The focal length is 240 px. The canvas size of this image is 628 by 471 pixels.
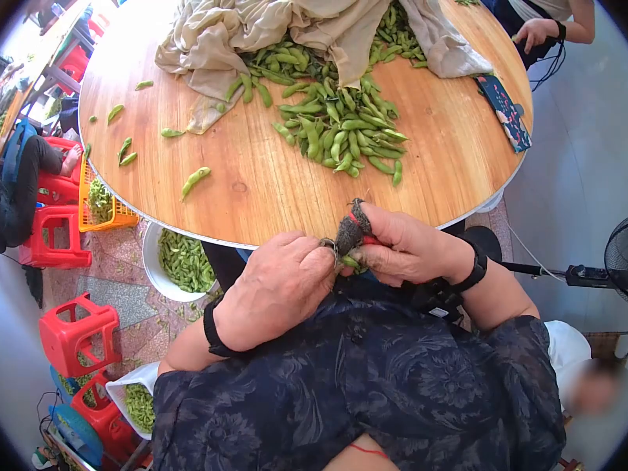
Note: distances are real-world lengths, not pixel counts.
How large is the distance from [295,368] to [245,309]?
0.071 metres

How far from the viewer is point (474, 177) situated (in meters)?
0.305

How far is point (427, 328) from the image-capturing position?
8.84 inches

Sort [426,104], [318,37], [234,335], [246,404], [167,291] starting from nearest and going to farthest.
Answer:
[246,404]
[234,335]
[318,37]
[426,104]
[167,291]

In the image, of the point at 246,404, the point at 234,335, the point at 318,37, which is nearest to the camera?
the point at 246,404

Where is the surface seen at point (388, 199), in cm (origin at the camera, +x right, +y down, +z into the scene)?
(9.6, -4.7, 29.7)

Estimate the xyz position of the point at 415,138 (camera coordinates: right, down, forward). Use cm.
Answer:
(14.4, -13.8, 30.1)

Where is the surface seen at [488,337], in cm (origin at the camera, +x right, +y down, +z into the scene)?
(21.6, 12.5, 22.0)

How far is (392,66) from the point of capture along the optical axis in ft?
0.987

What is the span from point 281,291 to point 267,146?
0.191 metres

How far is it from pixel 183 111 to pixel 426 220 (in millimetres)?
384

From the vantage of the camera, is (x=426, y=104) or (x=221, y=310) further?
(x=426, y=104)

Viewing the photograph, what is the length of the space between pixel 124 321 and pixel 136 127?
123.7 centimetres

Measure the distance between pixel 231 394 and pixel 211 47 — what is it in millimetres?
405

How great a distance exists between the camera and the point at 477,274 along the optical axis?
0.731ft

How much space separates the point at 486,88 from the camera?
296 mm

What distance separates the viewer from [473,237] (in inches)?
42.51

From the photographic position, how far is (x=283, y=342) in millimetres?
220

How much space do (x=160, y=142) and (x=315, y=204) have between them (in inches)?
9.80

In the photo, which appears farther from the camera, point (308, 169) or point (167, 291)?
point (167, 291)

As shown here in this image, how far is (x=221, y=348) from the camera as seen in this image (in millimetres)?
209

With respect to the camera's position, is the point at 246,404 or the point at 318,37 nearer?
the point at 246,404

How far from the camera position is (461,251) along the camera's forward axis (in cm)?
20.6
